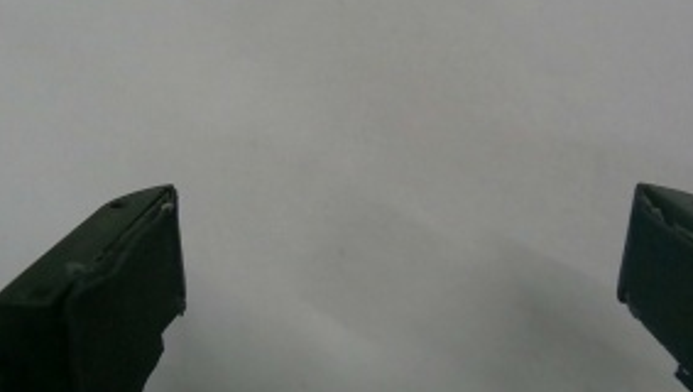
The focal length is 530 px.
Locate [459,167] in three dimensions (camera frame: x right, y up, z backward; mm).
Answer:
(29, 7, -134)

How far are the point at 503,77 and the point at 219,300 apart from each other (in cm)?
9.3

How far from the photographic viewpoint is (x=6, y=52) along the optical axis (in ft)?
0.513

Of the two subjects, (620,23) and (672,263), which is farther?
(620,23)

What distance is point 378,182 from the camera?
0.135 meters

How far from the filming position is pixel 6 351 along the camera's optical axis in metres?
0.064

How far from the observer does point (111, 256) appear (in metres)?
0.073

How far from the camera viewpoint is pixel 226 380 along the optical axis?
12.4 cm

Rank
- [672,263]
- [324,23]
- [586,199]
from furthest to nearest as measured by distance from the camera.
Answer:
[324,23] → [586,199] → [672,263]

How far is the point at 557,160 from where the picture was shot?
0.435 ft

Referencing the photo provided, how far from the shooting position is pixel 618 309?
4.79 inches

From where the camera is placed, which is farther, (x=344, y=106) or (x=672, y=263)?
(x=344, y=106)

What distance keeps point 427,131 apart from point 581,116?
0.040 meters

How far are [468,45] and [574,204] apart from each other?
5.1 cm

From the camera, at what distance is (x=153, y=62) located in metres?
0.151

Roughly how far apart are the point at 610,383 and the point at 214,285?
0.094 metres

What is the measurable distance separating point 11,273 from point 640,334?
0.153 m

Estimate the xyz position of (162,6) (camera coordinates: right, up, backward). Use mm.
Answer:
(-54, 56, -156)

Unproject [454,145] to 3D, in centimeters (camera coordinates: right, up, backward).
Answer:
(2.8, 1.3, -13.6)

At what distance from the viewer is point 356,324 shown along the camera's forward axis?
12.5 cm

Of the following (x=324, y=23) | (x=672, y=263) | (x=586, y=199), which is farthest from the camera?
(x=324, y=23)

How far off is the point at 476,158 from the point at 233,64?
0.233 feet
